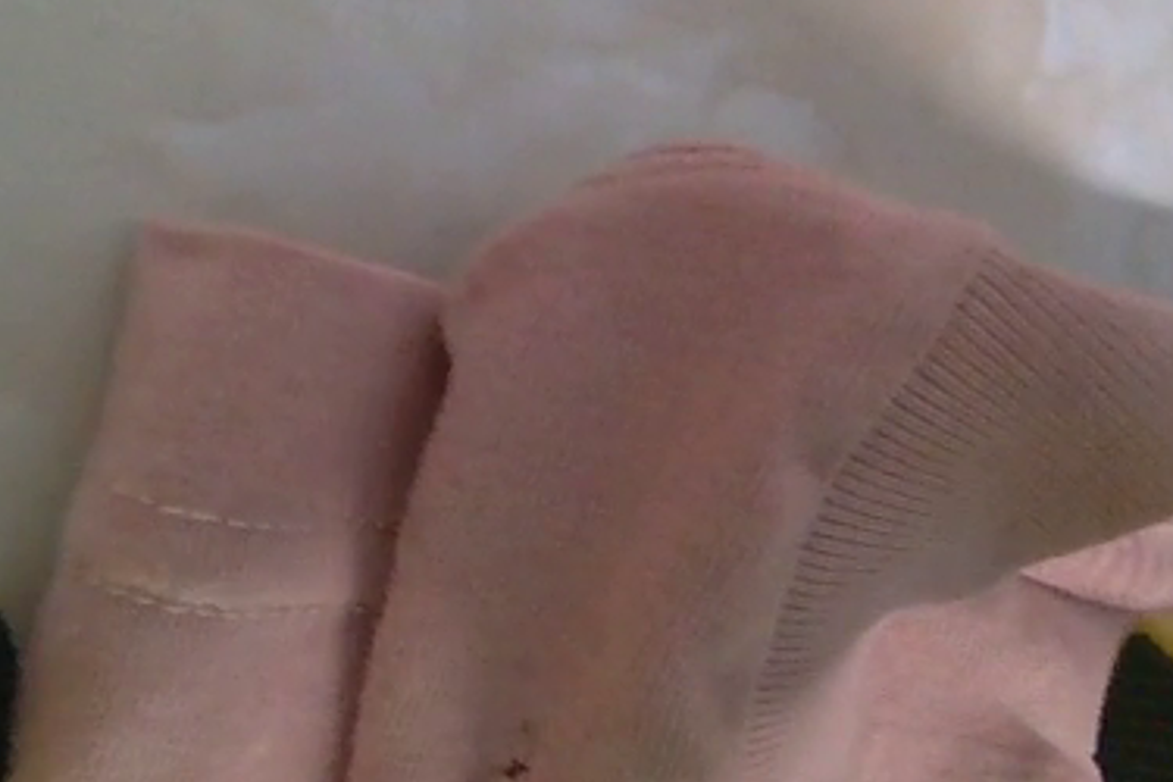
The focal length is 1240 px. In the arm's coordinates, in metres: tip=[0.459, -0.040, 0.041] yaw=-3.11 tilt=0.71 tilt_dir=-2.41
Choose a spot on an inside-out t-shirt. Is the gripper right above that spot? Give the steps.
Inside-out t-shirt: at (633, 498)
Where the gripper would land: (559, 672)
Gap right in the picture ≈ 0.001 m
Gap up in the picture ≈ 0.015 m
Picture right, in the arm's axes = (cos(yaw), sin(yaw)) = (cos(-3.11), sin(-3.11)) = (-1.000, -0.032)
Picture up, in the arm's axes = (-sin(yaw), cos(yaw)) = (0.032, -1.000)
Move = gap right × picture right + gap up × picture up = 0.001 × (-1.000, -0.032) + 0.015 × (0.032, -1.000) = (-0.001, -0.015) m
Goal = tip + move = (0.459, -0.040) + (-0.001, -0.015) = (0.458, -0.055) m
Length of the move = √((-0.001)² + (-0.015)²) = 0.015 m
Lined up (within 0.02 m)? 0.015 < 0.02, so yes
